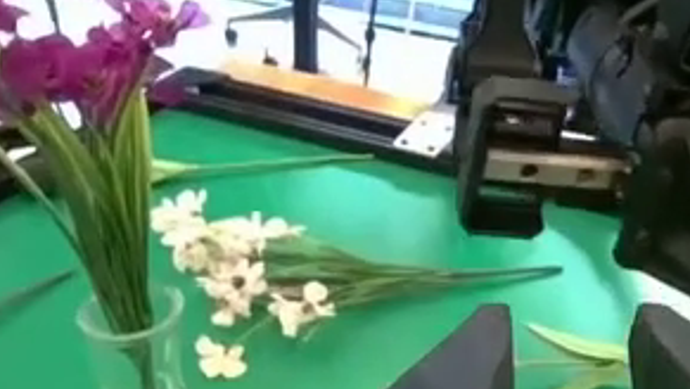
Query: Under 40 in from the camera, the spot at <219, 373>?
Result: Yes.
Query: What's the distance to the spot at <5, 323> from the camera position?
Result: I'd say 24.1 in.
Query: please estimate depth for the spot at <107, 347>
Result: I'd say 15.2 in.
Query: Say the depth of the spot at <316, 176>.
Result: Close to 32.7 in.
